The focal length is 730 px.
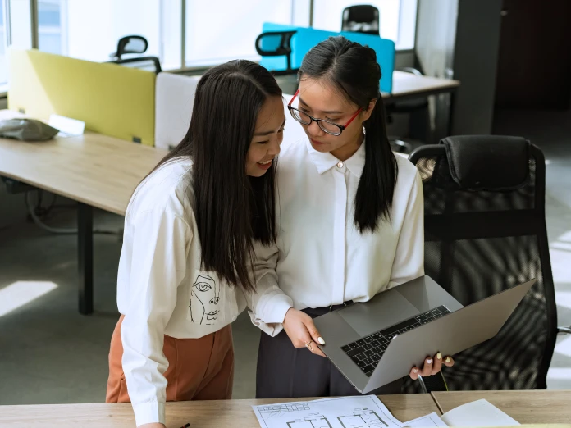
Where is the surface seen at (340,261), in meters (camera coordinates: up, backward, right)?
(-0.10, -1.54, 0.12)

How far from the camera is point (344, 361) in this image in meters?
1.38

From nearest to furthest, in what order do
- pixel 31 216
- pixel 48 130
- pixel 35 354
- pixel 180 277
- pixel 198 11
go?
pixel 180 277
pixel 35 354
pixel 48 130
pixel 31 216
pixel 198 11

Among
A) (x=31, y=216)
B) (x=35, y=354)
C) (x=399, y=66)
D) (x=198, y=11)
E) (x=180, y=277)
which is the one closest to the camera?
(x=180, y=277)

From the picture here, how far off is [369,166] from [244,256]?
344 millimetres

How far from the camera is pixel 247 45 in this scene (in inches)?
245

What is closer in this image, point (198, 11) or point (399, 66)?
point (198, 11)

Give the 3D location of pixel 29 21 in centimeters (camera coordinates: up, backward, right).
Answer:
(118, -448, -157)

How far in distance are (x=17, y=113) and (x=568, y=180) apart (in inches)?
164

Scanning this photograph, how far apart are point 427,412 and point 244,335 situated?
193cm

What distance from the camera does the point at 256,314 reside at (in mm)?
1538

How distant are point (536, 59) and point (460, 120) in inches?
96.9

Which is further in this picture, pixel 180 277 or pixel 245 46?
pixel 245 46

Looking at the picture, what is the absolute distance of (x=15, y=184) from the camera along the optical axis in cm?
327

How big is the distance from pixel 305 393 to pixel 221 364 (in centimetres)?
19

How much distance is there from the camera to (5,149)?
348 centimetres

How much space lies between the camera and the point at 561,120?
8194mm

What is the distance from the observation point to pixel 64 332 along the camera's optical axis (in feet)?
10.7

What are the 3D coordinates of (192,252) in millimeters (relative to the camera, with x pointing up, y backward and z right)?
(-72, -1348, -172)

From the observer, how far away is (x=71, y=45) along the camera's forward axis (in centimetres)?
502

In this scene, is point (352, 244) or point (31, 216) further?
point (31, 216)

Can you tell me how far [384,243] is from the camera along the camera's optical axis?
1.57 meters

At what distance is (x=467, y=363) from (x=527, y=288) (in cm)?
62
